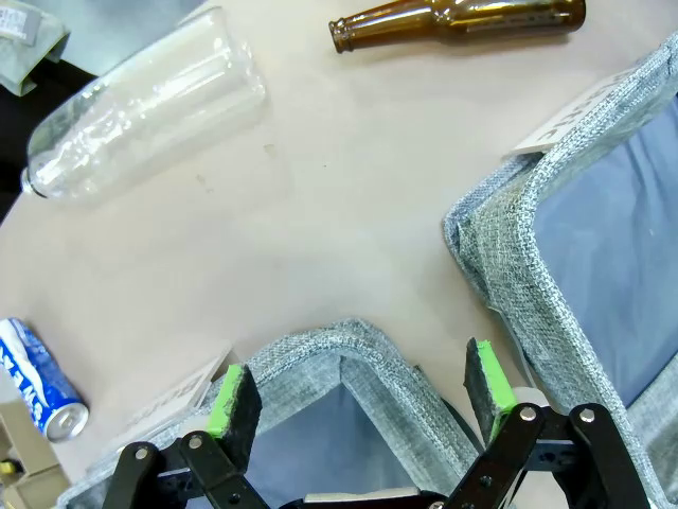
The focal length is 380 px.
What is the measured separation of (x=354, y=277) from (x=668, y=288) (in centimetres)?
23.6

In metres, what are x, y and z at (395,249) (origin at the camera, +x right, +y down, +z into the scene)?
(0.037, -0.007, 0.250)

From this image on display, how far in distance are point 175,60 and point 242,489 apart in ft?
0.930

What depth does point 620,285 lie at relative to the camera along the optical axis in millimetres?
214

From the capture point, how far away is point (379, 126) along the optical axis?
0.851ft

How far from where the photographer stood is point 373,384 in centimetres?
23.4

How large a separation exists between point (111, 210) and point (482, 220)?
0.295m

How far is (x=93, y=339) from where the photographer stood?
288 mm

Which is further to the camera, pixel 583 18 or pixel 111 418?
pixel 111 418

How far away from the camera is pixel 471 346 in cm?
13.8

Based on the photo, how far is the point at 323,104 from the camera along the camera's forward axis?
0.268 m

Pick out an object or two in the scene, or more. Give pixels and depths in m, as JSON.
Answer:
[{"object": "blue-and-white can", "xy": [39, 383], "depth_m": 0.255}]

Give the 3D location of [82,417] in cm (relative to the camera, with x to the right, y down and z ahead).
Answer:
(-24.0, 14.6, 28.1)

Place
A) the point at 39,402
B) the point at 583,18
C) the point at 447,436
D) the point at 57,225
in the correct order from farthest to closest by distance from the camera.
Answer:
the point at 57,225 → the point at 39,402 → the point at 583,18 → the point at 447,436

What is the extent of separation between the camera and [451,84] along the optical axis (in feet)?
0.830

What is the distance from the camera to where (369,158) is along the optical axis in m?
0.259

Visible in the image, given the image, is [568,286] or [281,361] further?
[568,286]

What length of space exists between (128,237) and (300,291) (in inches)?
6.24
